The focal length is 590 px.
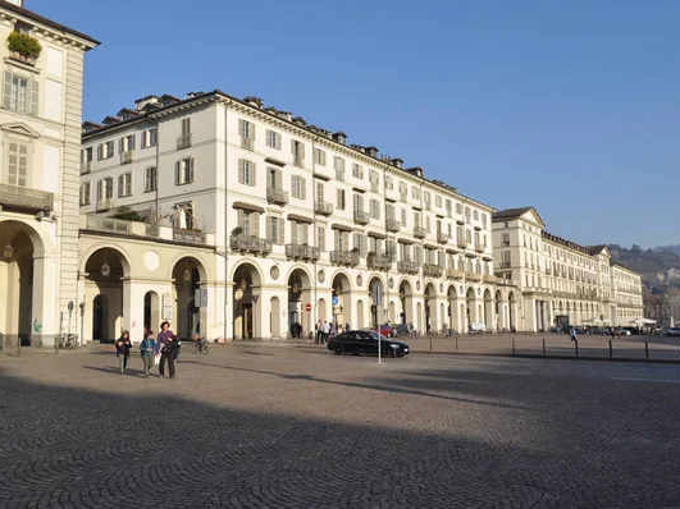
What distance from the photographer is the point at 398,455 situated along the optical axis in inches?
313

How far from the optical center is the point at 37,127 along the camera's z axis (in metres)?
28.3

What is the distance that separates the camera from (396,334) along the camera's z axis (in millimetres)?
50994

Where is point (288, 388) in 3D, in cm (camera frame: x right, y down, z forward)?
(-134, 350, 1539)

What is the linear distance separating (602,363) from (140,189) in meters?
34.0

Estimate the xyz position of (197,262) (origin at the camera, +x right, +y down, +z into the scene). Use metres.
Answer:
(-9.48, 0.55, 39.04)

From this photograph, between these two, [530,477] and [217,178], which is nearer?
[530,477]

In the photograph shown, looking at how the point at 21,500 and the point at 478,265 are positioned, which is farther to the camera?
the point at 478,265

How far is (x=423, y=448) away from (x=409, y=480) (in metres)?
1.69

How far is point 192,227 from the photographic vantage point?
40.7 m

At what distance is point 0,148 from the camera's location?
26.7 m

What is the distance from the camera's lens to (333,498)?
609cm

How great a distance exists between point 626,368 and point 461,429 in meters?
14.1

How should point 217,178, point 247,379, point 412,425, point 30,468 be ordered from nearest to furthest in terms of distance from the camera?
point 30,468
point 412,425
point 247,379
point 217,178

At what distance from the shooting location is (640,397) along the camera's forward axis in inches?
529

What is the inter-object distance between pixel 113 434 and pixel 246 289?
114 ft

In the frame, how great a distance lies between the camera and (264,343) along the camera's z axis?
129ft

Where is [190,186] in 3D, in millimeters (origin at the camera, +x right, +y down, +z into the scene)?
(-10529, -4816, 41144)

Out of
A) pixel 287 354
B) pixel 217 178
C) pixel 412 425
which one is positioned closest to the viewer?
pixel 412 425

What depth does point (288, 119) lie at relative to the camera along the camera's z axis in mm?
46095

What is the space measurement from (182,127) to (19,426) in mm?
35027

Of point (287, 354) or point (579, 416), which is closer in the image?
point (579, 416)

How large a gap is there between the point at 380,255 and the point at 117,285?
2515 cm
